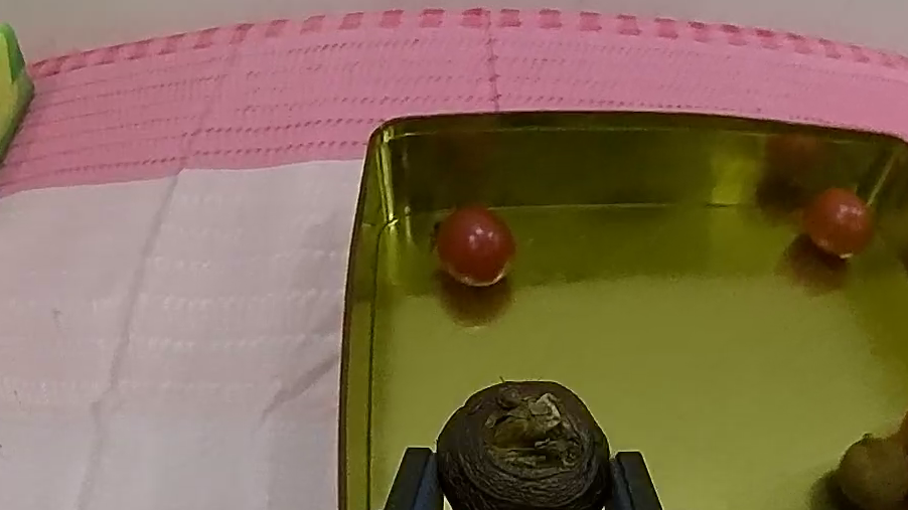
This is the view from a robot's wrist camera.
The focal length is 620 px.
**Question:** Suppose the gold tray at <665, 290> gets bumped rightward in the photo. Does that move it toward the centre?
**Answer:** No.

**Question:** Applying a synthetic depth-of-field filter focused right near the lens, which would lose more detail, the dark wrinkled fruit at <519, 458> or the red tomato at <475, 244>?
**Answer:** The red tomato.

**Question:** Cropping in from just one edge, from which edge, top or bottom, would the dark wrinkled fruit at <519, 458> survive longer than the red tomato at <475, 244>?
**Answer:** Top.

